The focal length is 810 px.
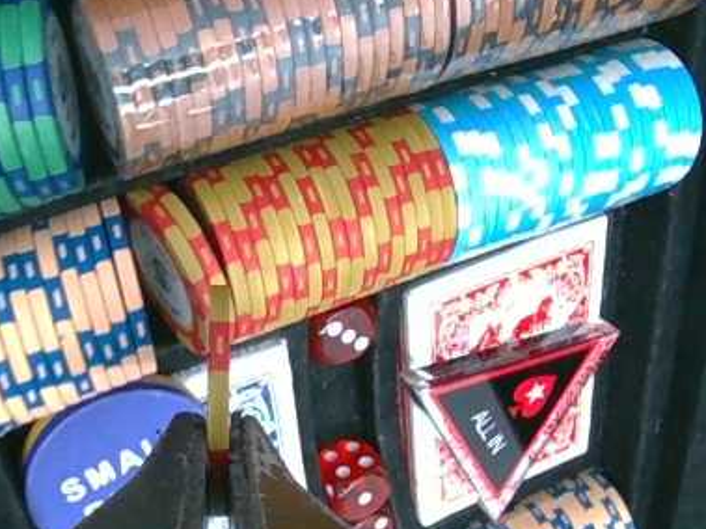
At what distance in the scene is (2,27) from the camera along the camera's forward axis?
0.416 feet

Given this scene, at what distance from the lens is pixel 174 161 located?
0.15 meters

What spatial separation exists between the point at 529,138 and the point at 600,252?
6.9cm

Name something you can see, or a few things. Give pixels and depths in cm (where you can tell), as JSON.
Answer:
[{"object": "held chip", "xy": [217, 351]}, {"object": "all-in marker", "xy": [507, 406], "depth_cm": 24.1}, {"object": "blind button", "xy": [99, 470], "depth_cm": 17.8}, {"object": "red deck", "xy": [507, 306], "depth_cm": 23.5}]

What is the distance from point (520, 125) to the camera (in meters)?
0.19

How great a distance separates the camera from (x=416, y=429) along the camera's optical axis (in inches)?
9.42

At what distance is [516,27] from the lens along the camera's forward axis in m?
0.17

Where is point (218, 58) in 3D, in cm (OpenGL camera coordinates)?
(-2.4, 3.6, -14.1)

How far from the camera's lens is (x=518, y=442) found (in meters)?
0.25

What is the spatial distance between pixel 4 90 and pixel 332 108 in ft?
0.21

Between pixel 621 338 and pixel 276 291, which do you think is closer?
pixel 276 291

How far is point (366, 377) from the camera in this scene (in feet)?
0.77

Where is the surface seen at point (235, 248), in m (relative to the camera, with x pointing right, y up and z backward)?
(-0.024, 0.003, -0.161)

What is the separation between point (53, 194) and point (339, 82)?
5.8 cm

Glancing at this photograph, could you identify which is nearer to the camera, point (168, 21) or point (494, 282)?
point (168, 21)

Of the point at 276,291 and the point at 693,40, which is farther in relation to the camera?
the point at 693,40

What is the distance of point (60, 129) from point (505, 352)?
0.15 m

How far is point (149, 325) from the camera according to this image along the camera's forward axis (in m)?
0.16
